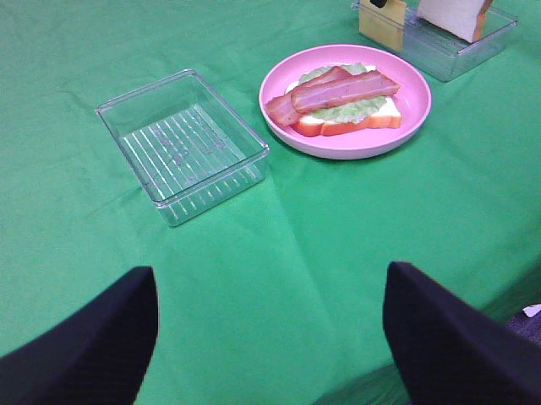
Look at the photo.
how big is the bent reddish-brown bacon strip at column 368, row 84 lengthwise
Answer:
5.2 in end to end.
